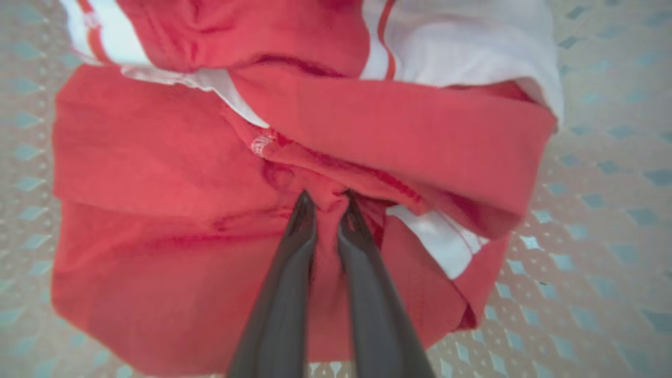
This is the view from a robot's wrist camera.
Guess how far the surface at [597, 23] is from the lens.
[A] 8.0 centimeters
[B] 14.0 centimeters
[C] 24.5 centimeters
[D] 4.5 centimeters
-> B
